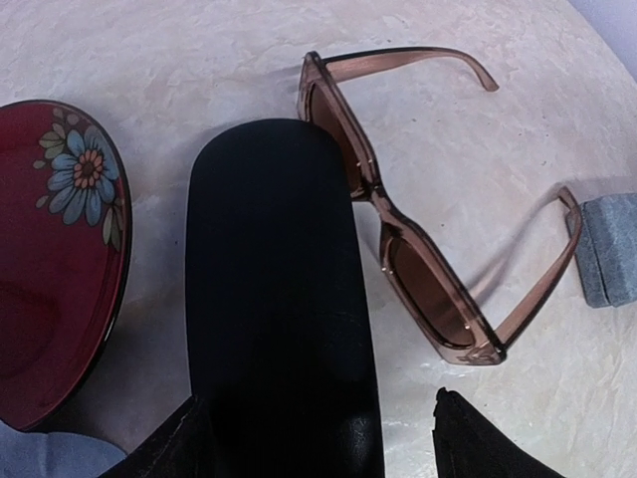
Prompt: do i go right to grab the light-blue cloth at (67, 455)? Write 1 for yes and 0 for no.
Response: 0

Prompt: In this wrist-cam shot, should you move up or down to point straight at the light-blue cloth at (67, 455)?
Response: Down

